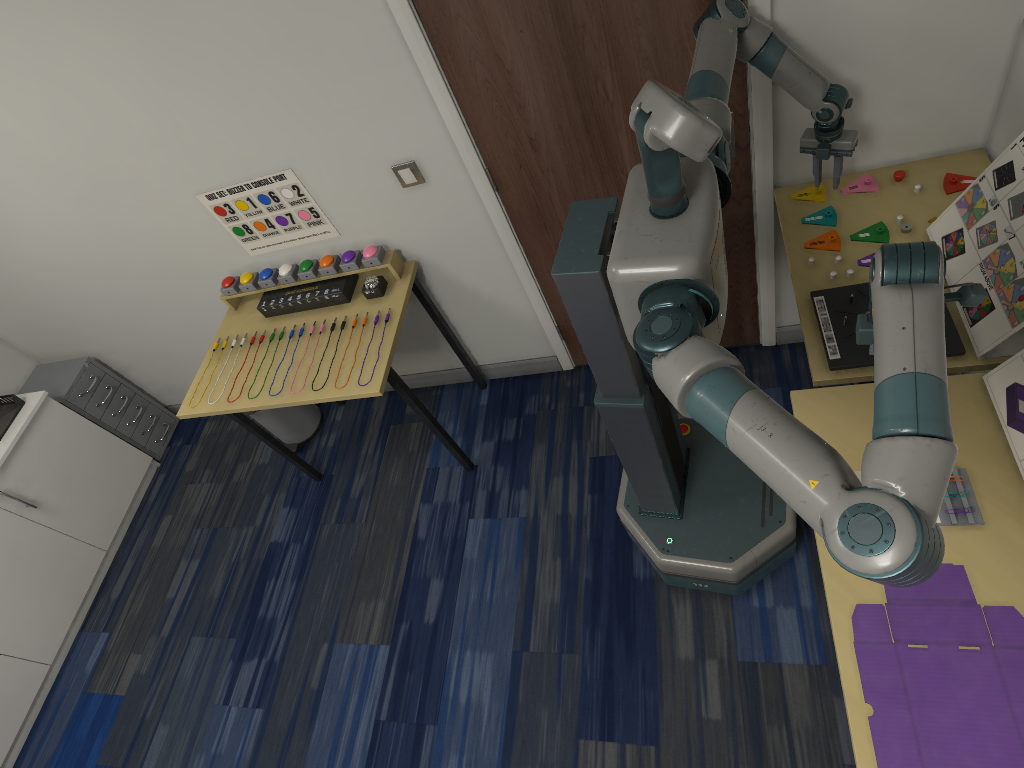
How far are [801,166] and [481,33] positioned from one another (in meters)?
1.006

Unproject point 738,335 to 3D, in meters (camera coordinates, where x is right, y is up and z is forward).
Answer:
(0.923, 0.198, 2.465)

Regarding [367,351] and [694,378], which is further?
[367,351]

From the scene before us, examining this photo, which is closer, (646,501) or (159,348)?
(646,501)

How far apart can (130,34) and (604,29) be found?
1315 millimetres

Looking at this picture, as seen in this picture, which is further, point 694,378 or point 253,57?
point 253,57

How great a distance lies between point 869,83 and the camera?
62.46 inches

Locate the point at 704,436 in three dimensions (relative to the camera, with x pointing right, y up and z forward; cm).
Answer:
(65.6, -17.9, 206.2)

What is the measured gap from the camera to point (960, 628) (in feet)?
3.565

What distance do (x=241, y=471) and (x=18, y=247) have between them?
1355 millimetres

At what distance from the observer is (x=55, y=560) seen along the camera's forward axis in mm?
2799

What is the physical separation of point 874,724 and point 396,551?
73.03 inches

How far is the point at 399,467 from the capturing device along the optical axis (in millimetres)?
2780

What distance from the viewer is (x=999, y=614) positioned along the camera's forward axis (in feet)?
3.539

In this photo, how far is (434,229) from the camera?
2168 millimetres

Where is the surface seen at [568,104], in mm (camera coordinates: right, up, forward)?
(161, 798, 1726)

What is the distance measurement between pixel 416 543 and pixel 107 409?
6.218 ft

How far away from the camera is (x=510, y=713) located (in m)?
2.022

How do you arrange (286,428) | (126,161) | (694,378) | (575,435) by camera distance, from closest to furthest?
1. (694,378)
2. (126,161)
3. (575,435)
4. (286,428)

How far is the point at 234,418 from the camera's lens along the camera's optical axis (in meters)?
2.460

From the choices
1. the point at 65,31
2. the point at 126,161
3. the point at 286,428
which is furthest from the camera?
the point at 286,428

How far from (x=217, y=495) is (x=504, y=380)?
1.596 m

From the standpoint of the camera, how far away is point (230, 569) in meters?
2.783
